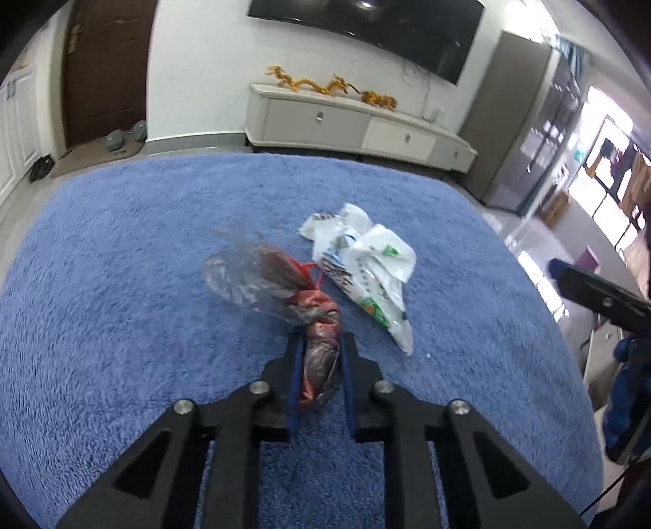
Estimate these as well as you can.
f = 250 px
### What's the camera's distance to the point at (383, 333)?
~14.8 cm

### What's the camera's distance to the point at (288, 363)?
~9.3 cm

### What's the camera's distance to the point at (474, 121)?
~164.0 cm

### What's the camera's distance to the point at (329, 312)?
~12.5 cm

### What's the camera's distance to the point at (123, 317)?
~11.0 cm

### What's the camera's distance to the point at (484, 97)?
~144.9 cm

